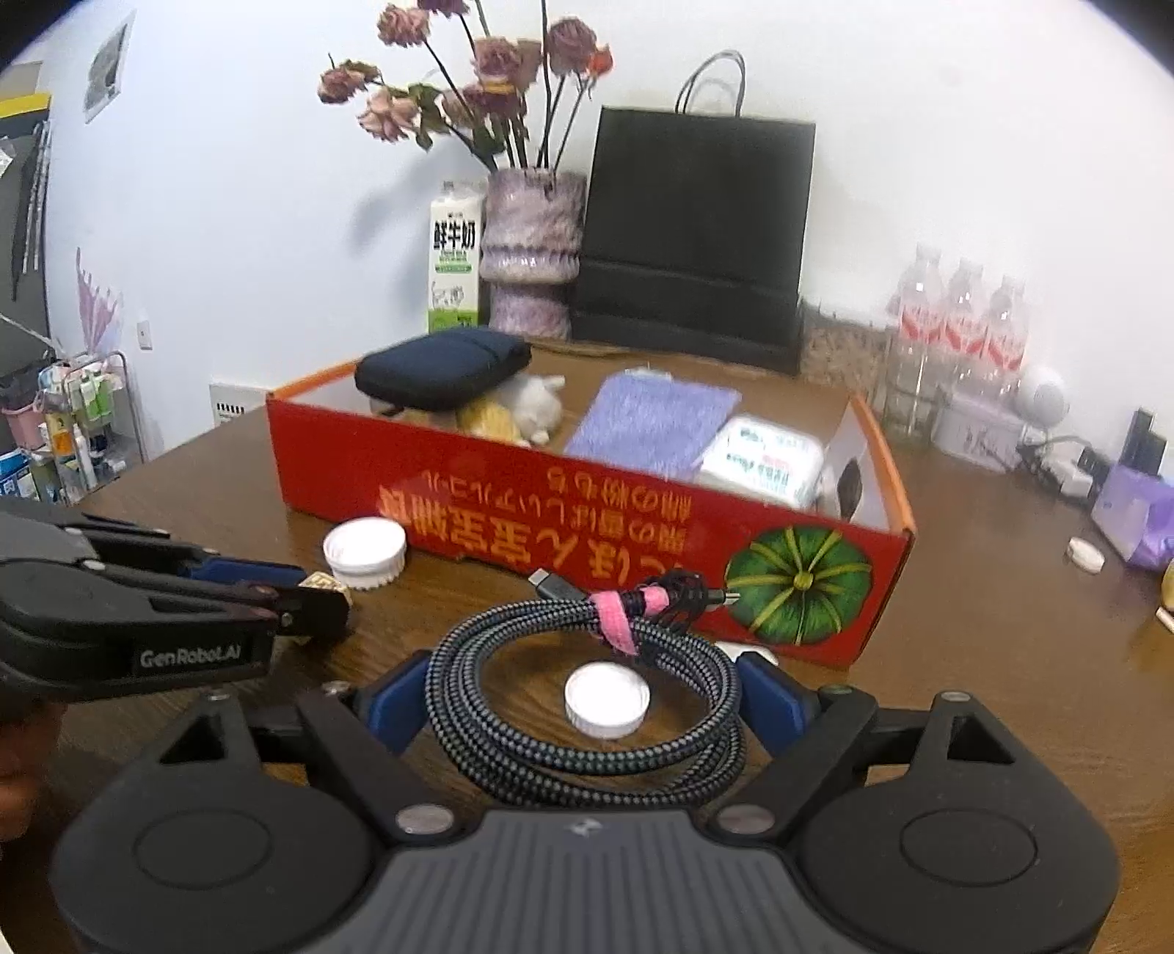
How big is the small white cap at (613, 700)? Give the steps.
Physical span: about 3.1 cm
Endpoints: (565, 700), (649, 700)
Span in pixels = 649 - 565 = 84 px
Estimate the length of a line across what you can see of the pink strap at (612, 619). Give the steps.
Physical span: about 2.1 cm
Endpoints: (602, 591), (625, 654)
Span in pixels = sqrt((625 - 602)^2 + (654 - 591)^2) = 67 px
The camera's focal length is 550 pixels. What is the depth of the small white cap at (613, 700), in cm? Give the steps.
Depth = focal length * physical span / span in pixels = 550 * 3.1 / 84 = 20.3 cm
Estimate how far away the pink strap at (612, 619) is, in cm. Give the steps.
Depth = focal length * physical span / span in pixels = 550 * 2.1 / 67 = 17.2 cm
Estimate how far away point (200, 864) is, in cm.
3.8
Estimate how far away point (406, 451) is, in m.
0.245
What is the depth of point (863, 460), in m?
0.292
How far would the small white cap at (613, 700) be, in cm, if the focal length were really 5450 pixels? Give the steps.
Depth = focal length * physical span / span in pixels = 5450 * 3.1 / 84 = 201.1 cm
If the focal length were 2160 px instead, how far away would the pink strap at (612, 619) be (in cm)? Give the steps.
Depth = focal length * physical span / span in pixels = 2160 * 2.1 / 67 = 67.7 cm
